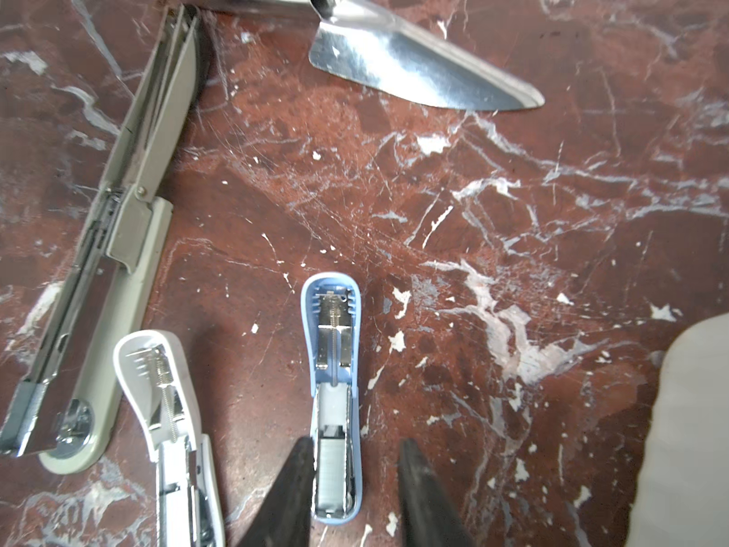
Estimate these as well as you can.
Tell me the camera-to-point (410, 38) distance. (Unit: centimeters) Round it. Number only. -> 21
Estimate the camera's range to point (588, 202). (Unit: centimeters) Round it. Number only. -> 19
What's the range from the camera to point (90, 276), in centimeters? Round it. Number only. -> 16
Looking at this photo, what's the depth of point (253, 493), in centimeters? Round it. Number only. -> 15
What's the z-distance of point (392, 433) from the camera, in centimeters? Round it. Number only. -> 16
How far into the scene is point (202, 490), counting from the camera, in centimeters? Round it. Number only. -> 15
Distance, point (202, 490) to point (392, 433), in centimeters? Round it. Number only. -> 10
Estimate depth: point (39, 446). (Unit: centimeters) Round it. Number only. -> 14
